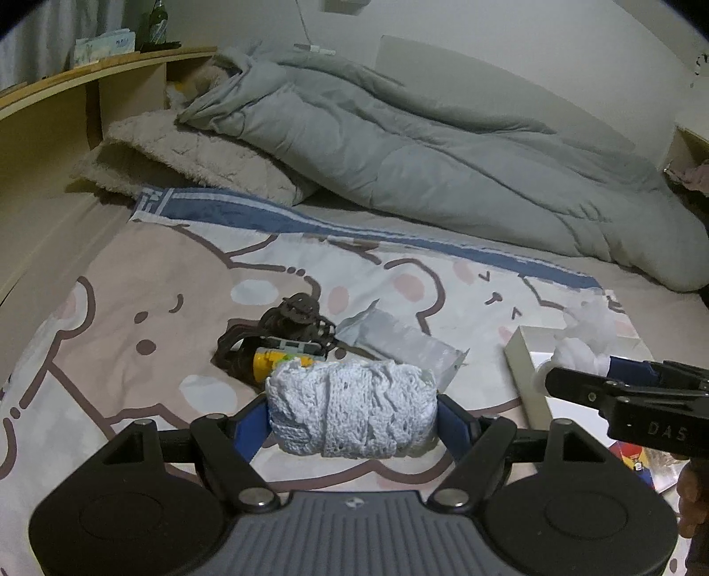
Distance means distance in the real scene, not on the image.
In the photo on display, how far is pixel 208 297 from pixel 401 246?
0.966 ft

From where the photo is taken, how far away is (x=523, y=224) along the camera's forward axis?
2.173ft

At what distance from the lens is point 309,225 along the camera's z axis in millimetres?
559

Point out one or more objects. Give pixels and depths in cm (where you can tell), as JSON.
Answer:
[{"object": "clear plastic bag", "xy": [399, 341]}, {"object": "cartoon-bear blanket", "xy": [133, 283], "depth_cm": 37.6}, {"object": "grey duvet", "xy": [421, 145], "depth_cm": 67.2}]

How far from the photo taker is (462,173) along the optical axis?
0.652 meters

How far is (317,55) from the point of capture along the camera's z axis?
65.1 cm

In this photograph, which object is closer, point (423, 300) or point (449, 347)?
point (449, 347)

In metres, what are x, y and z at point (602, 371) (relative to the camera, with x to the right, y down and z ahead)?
(0.174, 0.033, 0.181)

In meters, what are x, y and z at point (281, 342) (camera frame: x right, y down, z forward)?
(-0.074, 0.019, 0.337)

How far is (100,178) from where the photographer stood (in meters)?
0.473

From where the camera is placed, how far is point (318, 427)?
0.396ft

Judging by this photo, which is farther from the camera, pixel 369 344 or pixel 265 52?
pixel 265 52

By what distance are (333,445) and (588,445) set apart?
90mm

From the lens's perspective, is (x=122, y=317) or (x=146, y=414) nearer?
(x=146, y=414)

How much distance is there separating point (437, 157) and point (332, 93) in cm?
28.6

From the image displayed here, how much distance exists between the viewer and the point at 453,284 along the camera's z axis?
0.488 meters

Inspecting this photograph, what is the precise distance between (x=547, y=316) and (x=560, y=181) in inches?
17.75

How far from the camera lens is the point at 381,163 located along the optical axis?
0.616 meters
